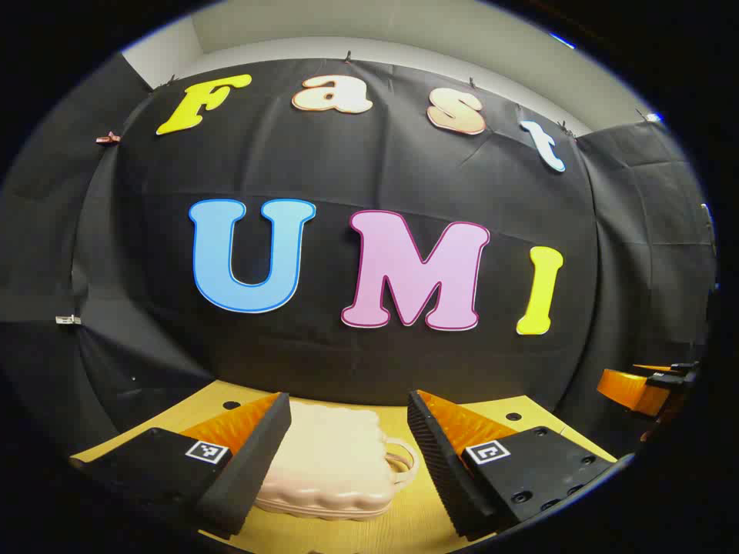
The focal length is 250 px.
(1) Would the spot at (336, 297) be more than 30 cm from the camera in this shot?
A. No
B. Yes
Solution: B. Yes
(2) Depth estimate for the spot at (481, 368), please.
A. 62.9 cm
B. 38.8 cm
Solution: A. 62.9 cm
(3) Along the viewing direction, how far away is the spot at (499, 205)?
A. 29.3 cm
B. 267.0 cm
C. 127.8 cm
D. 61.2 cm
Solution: D. 61.2 cm
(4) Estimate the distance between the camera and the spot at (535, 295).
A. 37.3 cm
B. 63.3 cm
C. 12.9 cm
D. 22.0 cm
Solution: B. 63.3 cm
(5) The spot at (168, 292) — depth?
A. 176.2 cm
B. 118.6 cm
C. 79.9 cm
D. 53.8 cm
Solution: D. 53.8 cm
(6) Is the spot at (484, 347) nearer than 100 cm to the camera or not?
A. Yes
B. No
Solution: A. Yes
